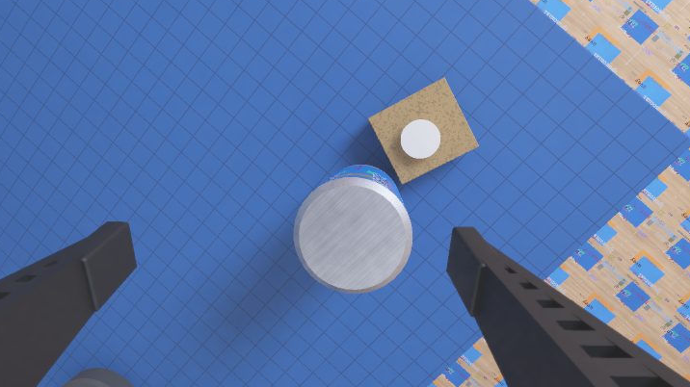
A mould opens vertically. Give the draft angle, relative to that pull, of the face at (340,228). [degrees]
90
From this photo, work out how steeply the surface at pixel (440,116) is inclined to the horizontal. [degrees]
0
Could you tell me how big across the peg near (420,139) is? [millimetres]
29
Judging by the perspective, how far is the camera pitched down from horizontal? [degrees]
81
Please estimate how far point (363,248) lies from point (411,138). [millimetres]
113
